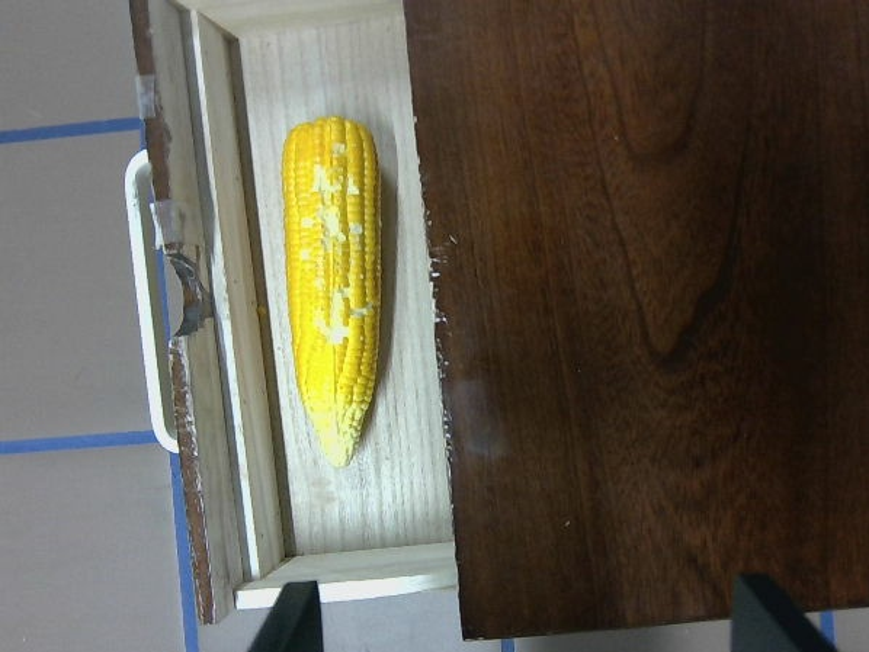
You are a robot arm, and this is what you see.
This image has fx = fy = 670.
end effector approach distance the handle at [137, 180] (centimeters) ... 22
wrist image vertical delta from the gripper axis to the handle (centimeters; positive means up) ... +13
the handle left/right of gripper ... left
